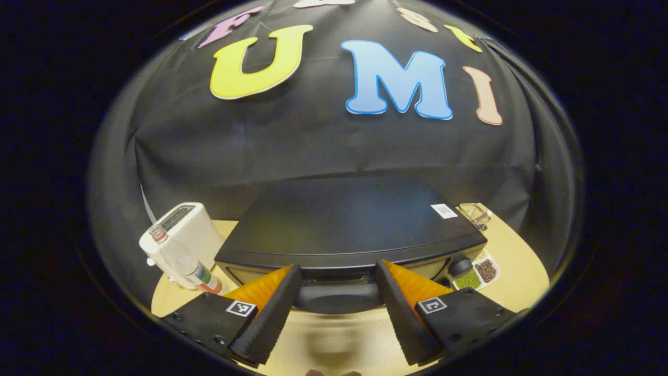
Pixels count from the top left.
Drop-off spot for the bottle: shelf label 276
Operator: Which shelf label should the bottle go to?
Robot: The bottle should go to shelf label 276.
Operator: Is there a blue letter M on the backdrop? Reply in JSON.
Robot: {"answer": "yes"}
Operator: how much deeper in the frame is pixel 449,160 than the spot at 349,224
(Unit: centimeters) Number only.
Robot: 27.0
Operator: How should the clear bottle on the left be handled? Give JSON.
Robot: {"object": "clear bottle", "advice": "Grip it gently around the body and keep it steady so it doesn't tip or get squashed."}
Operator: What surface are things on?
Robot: a light wooden table
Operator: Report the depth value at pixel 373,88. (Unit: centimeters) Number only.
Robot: 37.3
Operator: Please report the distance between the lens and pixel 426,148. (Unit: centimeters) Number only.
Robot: 45.9
